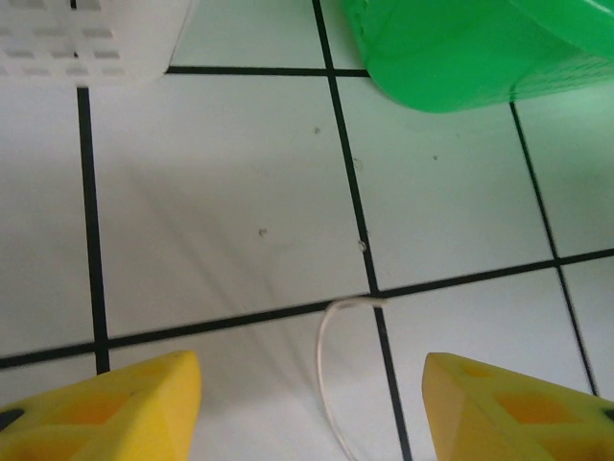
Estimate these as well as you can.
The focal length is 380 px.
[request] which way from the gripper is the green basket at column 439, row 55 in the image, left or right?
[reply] right
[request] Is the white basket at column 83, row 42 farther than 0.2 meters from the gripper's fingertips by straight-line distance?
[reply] no
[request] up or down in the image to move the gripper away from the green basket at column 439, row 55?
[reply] down
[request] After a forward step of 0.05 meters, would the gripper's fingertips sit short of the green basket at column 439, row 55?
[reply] yes
